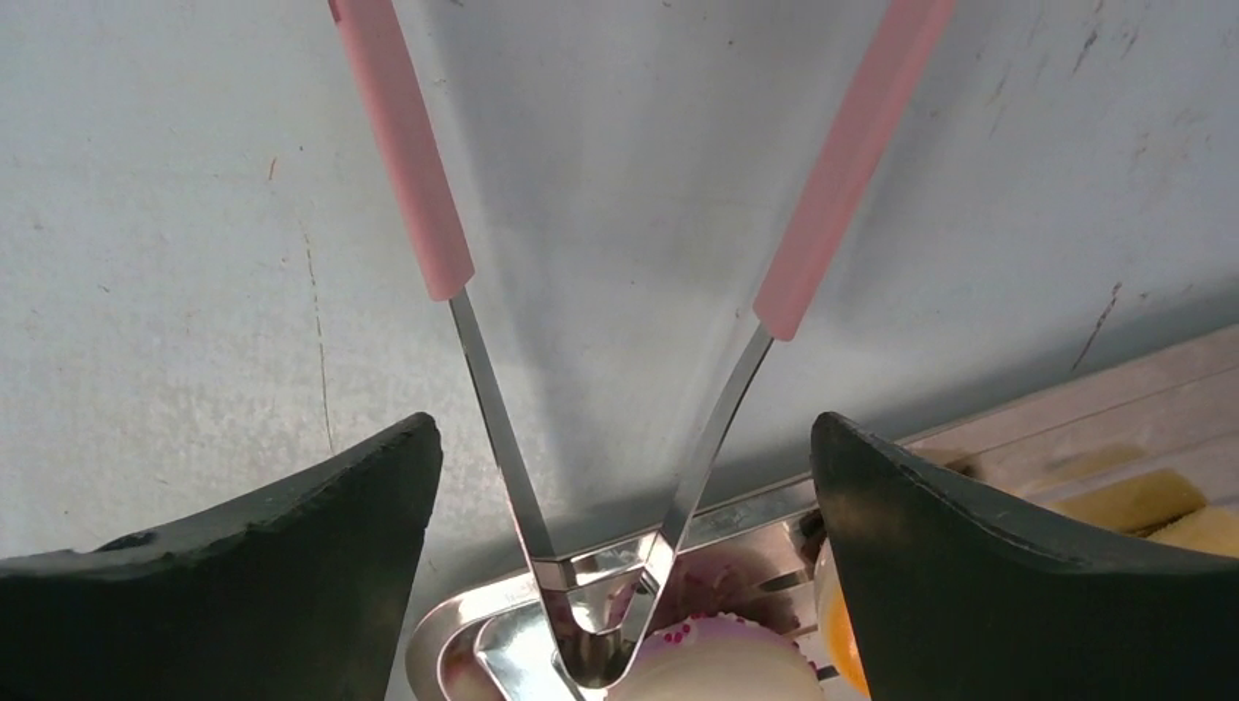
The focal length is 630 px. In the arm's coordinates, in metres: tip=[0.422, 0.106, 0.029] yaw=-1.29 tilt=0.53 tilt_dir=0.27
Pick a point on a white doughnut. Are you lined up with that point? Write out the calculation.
White doughnut: at (715, 665)
Going straight down, the gripper lands at: (622, 388)
Gap right in the picture ≈ 0.025 m
Gap up in the picture ≈ -0.074 m
Picture right, in the arm's axes = (cos(yaw), sin(yaw)) = (cos(-1.29), sin(-1.29)) = (0.277, -0.961)
Picture up, in the arm's axes = (-sin(yaw), cos(yaw)) = (0.961, 0.277)
Move = gap right * picture right + gap up * picture up = 0.025 * (0.277, -0.961) + (-0.074) * (0.961, 0.277) = (-0.064, -0.045) m
New position = tip + move = (0.422, 0.106) + (-0.064, -0.045) = (0.358, 0.061) m
Distance to move = sqrt((-0.064)^2 + (-0.045)^2) = 0.078 m
Lined up (within 0.02 m)? 0.078 >= 0.02, so no
